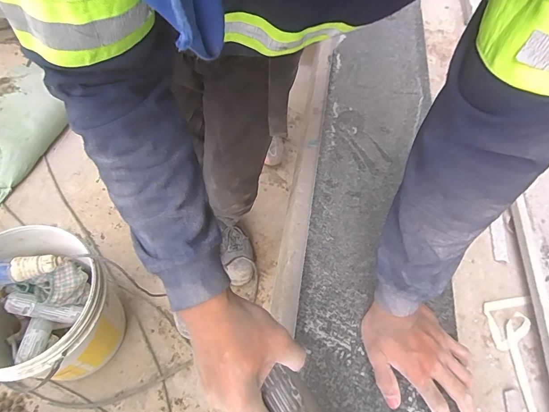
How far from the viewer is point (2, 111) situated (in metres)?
1.202

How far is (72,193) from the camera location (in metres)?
1.175

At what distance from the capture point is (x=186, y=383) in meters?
0.924

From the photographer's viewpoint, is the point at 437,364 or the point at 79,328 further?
the point at 79,328

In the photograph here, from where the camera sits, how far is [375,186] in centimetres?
59.9

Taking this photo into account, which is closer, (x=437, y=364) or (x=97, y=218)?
(x=437, y=364)

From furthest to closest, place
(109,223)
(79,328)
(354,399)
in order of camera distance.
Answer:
1. (109,223)
2. (79,328)
3. (354,399)

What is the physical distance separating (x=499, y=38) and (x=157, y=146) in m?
0.252

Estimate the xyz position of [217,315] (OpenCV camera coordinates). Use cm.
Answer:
(-4.8, 9.2, 28.8)

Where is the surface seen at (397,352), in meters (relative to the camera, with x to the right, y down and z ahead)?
(0.143, 0.172, 0.419)

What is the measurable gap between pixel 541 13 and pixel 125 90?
0.272m

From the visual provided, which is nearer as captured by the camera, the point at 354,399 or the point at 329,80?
the point at 354,399

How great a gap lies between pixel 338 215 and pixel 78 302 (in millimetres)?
687

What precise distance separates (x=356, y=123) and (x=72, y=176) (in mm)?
1040

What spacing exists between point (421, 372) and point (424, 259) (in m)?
0.144

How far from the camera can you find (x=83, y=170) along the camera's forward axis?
1.225m

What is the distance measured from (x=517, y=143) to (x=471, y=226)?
89 millimetres

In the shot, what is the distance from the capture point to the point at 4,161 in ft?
3.732

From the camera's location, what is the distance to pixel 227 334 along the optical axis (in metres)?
0.288

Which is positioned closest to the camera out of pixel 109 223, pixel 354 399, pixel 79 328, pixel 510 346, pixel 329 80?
pixel 354 399

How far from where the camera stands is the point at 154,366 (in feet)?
3.055

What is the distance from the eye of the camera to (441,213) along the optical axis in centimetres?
33.3

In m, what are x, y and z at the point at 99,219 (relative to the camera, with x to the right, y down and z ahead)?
(-0.597, 0.045, 1.131)
